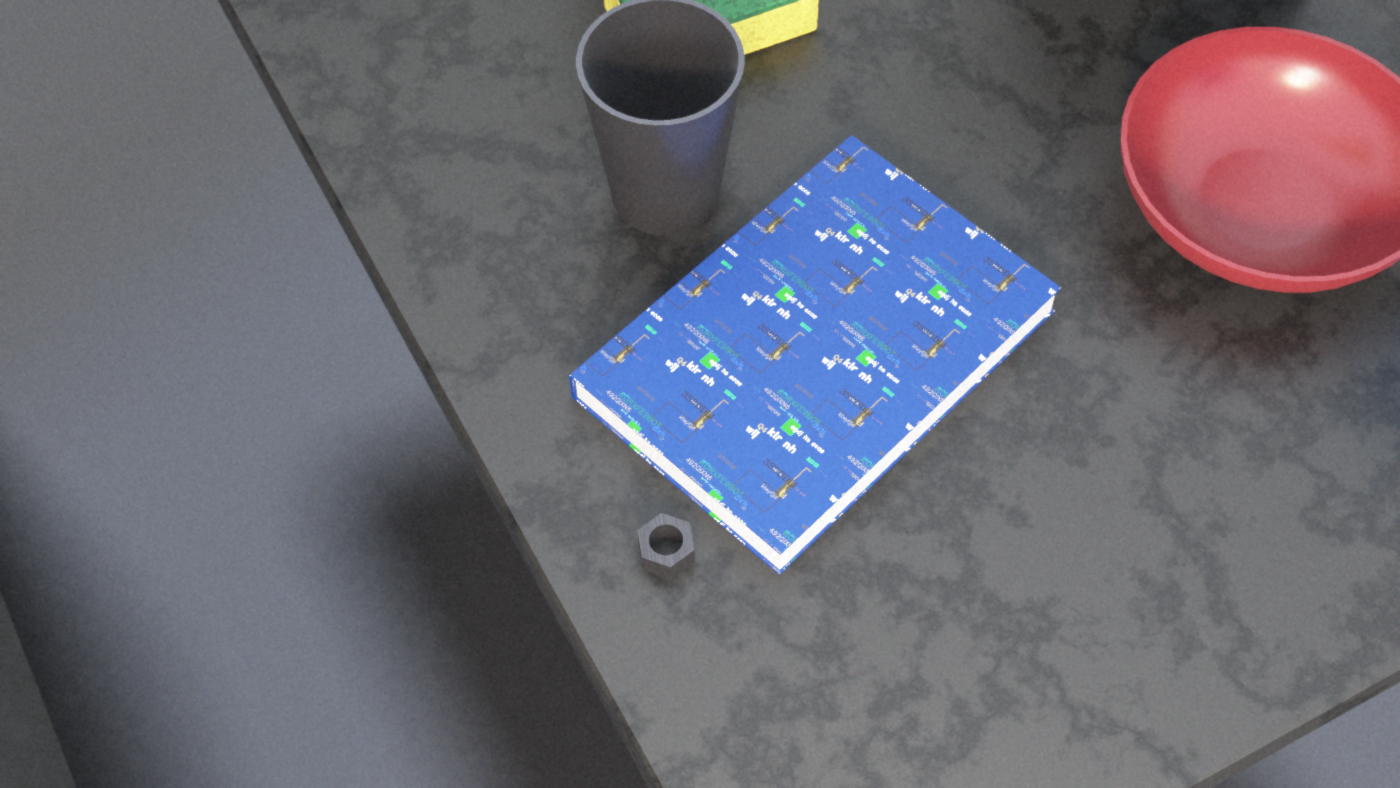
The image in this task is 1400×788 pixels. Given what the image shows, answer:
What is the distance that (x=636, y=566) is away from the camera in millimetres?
938

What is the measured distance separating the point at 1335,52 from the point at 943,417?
30.3 cm

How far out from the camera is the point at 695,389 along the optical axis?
0.96m

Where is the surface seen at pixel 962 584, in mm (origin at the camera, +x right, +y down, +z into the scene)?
(126, 92, 932)

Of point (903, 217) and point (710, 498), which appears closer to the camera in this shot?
point (710, 498)

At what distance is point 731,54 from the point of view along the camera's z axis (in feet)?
3.21

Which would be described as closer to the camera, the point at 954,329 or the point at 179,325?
the point at 954,329

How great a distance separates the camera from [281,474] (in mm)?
1847

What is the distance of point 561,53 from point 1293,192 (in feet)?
1.36

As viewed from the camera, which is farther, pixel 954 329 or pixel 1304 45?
pixel 1304 45

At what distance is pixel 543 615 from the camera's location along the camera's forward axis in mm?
1768

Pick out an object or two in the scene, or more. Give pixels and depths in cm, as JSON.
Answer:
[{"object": "nut", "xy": [663, 530], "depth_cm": 94.0}, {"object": "bowl", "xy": [1269, 157], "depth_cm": 105.9}]

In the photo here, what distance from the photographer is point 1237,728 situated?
893 mm

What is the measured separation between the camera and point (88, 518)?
5.985ft

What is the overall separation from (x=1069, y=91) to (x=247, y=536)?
1008 mm

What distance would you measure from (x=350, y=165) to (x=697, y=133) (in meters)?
0.22

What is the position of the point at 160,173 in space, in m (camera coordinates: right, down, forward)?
(-0.567, -0.232, 2.035)

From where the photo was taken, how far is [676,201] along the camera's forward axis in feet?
3.31
